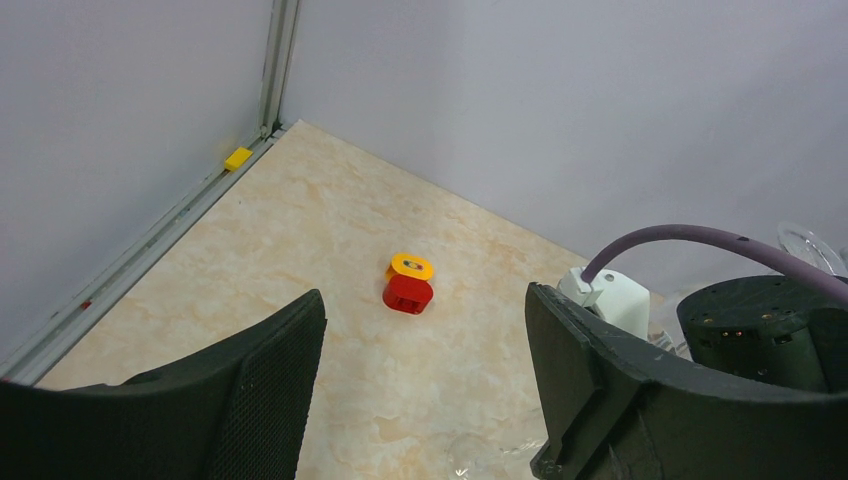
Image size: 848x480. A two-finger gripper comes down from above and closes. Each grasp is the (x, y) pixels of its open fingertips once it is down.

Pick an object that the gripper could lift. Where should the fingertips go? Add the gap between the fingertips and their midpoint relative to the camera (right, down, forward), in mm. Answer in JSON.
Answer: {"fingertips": [[380, 270], [430, 309]], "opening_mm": 89, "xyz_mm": [-37, 69, 610]}

